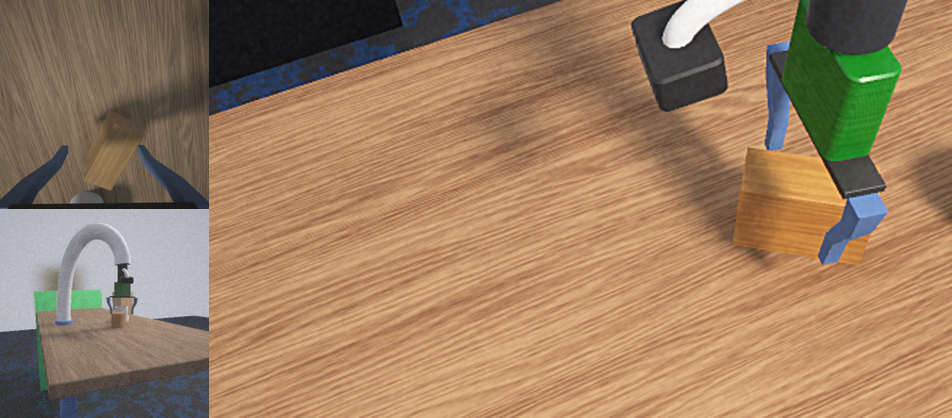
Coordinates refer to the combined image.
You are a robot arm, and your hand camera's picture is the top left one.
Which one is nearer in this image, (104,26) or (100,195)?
(104,26)

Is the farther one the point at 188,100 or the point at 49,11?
the point at 188,100

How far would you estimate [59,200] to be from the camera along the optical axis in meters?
0.228

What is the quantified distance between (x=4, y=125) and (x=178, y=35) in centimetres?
30.9

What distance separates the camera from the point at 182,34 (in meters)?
0.178

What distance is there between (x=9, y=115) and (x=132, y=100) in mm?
202

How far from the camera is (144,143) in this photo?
21.2 cm

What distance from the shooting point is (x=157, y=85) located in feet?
0.629

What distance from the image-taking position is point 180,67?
7.38 inches

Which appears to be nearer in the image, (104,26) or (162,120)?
(104,26)

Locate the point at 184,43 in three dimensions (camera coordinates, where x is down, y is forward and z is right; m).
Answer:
(-0.094, 0.180, 0.123)

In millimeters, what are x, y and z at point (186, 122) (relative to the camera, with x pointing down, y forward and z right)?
(32, 208, 146)

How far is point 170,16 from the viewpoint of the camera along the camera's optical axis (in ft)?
0.563

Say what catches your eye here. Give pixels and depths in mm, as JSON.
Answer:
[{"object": "block", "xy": [111, 151], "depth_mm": 142}]

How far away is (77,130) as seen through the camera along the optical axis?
0.657 feet

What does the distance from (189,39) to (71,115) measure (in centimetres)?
22.1

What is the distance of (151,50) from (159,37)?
21mm

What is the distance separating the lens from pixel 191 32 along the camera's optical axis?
0.583 feet
